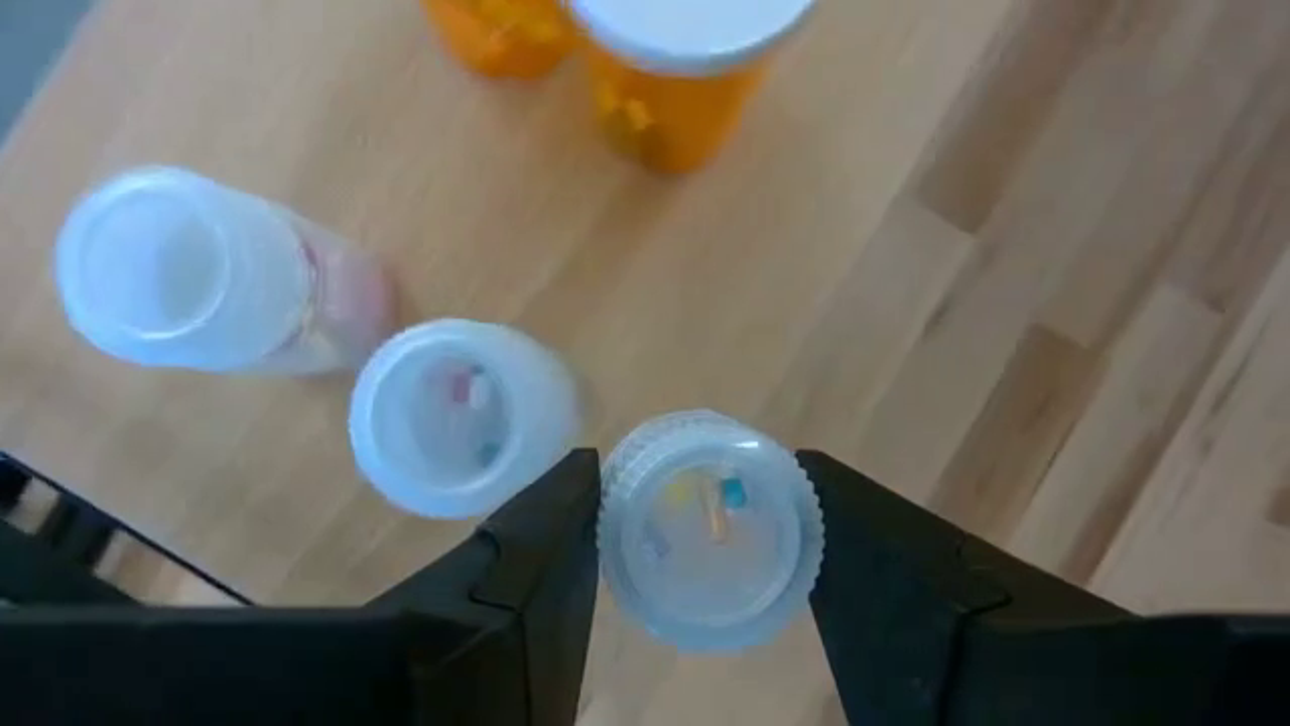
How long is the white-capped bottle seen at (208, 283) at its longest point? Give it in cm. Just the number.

6.6

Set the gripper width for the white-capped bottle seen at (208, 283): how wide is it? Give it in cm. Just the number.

3.0

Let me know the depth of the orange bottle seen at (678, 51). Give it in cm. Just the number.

10.1

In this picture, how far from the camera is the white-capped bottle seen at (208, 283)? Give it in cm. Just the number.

10.5

